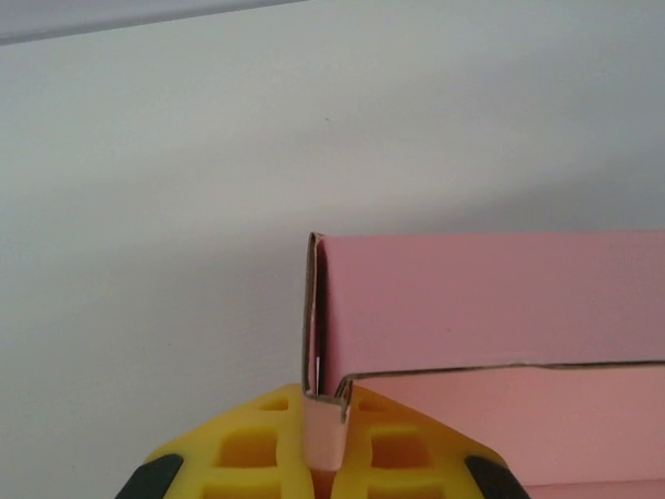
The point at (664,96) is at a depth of 41.2 cm.
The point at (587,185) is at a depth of 33.5 cm.
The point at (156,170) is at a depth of 29.7 cm.
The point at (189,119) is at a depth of 32.7 cm.
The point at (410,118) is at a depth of 35.5 cm.
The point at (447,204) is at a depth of 30.9 cm.
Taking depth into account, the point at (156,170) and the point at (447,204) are 20.8 cm apart.
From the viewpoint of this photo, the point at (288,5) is 42.6 cm away.
